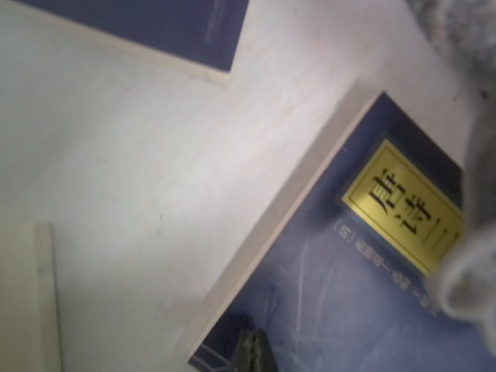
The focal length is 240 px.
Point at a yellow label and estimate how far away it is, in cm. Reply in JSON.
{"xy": [394, 198], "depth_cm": 10.8}
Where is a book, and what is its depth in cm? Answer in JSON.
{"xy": [361, 224], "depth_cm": 11.0}
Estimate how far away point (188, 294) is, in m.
0.110
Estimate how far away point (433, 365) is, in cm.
11.5
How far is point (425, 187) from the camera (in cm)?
10.9
